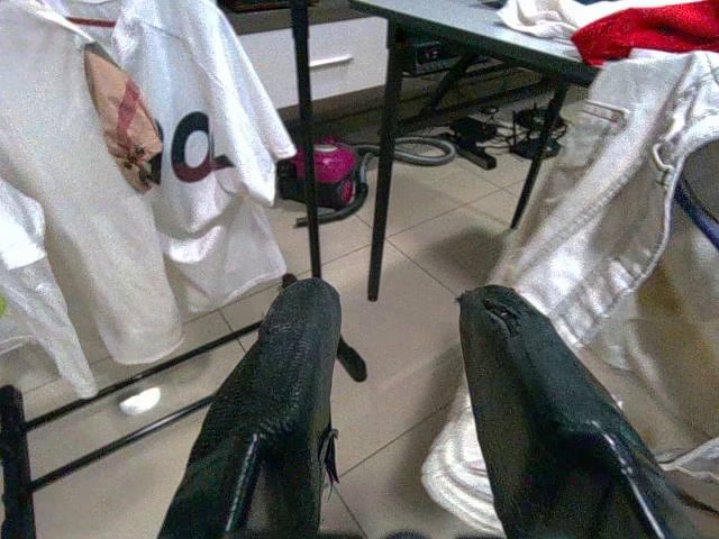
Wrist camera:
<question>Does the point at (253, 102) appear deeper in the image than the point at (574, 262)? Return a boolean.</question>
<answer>true</answer>
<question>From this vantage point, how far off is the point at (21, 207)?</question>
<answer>48.9 centimeters</answer>
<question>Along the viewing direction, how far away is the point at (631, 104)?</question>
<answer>33.1 centimeters</answer>
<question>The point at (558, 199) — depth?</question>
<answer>37.9 centimeters</answer>
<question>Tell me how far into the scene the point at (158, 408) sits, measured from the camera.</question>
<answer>93.2 centimeters</answer>
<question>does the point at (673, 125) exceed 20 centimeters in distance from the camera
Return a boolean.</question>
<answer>true</answer>
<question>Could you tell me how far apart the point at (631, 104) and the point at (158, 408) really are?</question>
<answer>95.4 centimeters</answer>
